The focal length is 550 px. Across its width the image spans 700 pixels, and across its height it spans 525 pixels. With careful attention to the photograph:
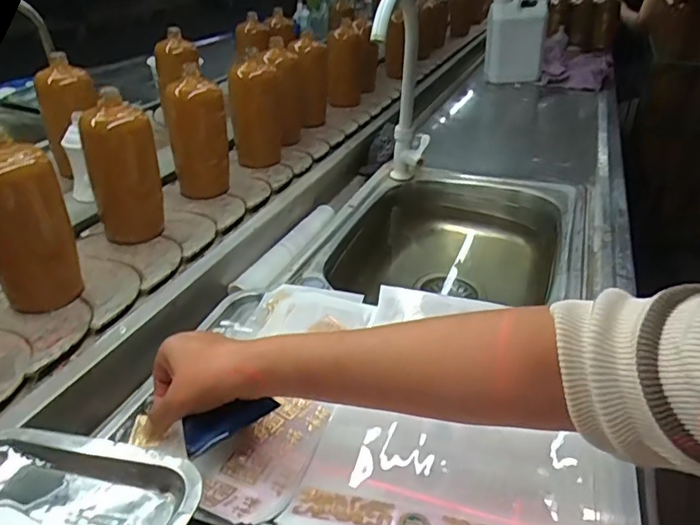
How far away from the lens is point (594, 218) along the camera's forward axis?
0.808 meters

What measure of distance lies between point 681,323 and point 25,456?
429 mm

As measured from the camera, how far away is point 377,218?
101.9 centimetres

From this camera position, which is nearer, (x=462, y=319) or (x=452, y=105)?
(x=462, y=319)

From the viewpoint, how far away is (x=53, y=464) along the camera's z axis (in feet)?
1.273

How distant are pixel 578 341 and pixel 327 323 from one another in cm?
29.6

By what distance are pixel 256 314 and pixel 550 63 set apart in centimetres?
146.4

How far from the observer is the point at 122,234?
0.731m

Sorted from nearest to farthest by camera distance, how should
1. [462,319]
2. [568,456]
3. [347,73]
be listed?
[462,319]
[568,456]
[347,73]

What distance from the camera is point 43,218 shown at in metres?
0.567

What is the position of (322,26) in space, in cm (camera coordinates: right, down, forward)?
(-13.1, -111.3, 258.1)

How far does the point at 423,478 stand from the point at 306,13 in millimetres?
2622

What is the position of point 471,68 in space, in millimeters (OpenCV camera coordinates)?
(507, -808, 2295)

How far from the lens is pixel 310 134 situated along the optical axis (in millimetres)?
1128

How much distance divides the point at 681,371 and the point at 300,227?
620 mm

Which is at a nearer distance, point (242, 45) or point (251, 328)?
point (251, 328)

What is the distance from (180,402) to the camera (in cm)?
41.8

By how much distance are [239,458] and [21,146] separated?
37.8 cm

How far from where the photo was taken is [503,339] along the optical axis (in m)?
0.339

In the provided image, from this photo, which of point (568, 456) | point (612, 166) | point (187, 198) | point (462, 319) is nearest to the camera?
point (462, 319)

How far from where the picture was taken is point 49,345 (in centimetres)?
52.9

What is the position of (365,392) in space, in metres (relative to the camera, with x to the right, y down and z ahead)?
(0.010, 0.090, 0.380)

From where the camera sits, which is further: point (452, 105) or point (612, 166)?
point (452, 105)
